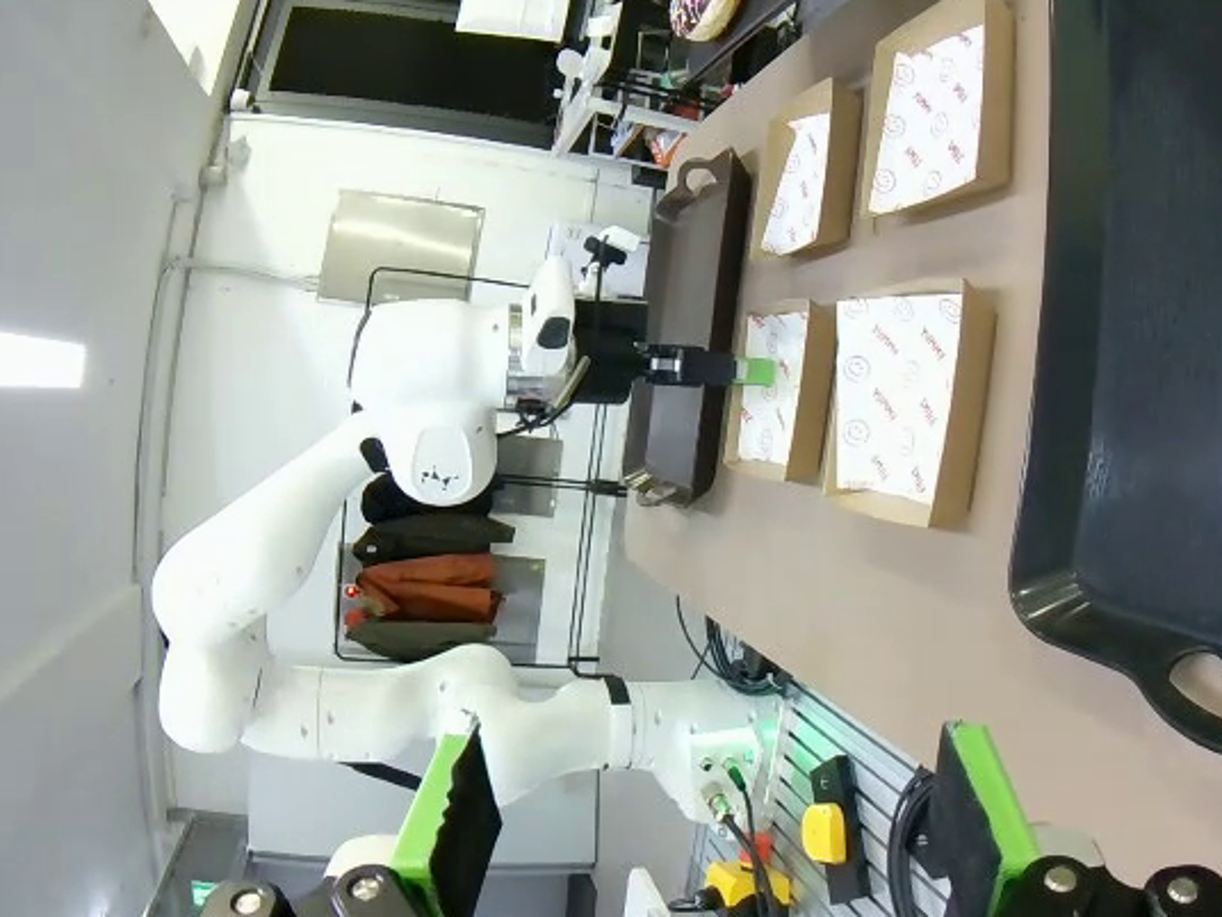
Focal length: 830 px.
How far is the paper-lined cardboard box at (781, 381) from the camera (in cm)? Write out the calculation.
True size: about 14.6 cm
Edge pixels: (770, 477), (791, 303)
Size in the image = sqrt((791 - 770)^2 + (477 - 303)^2) = 175 px
Depth = focal length * true size / size in the image = 830 * 14.6 / 175 = 69.2 cm
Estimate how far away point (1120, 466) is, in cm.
35.2
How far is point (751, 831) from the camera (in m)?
0.927
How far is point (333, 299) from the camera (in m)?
3.877
